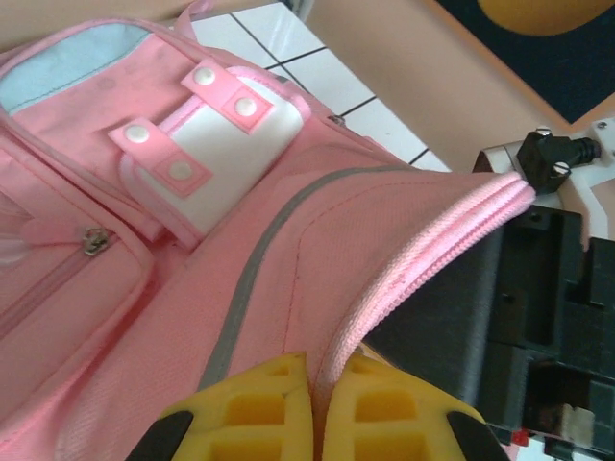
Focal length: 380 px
further back: the spot at pixel <345, 230> or the spot at pixel <453, 153> = spot at pixel <453, 153>
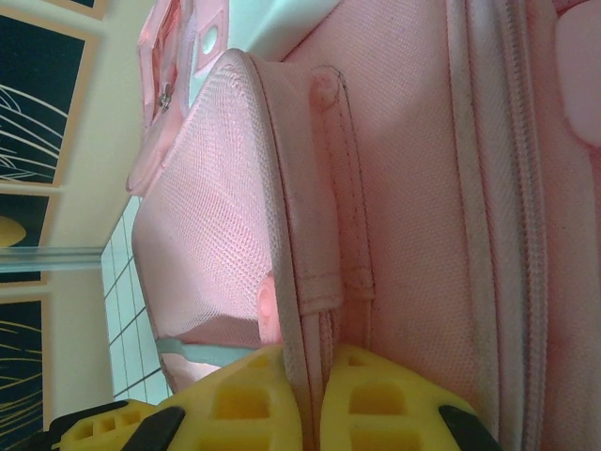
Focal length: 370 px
further back: the spot at pixel <130, 224> or the spot at pixel <438, 299> = spot at pixel <130, 224>
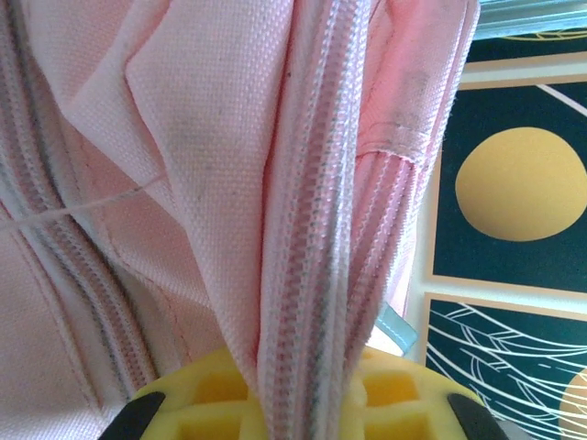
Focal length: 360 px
further back: the spot at pixel <130, 148> or the spot at pixel <492, 278> = spot at pixel <492, 278>
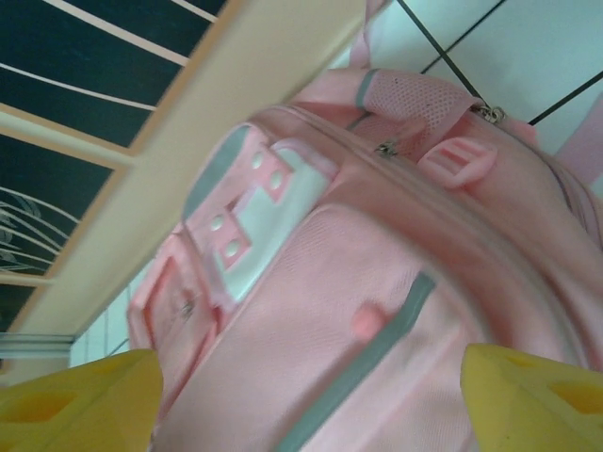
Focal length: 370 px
further back: the spot at pixel <545, 398> or the spot at pixel <103, 105> = spot at pixel <103, 105>
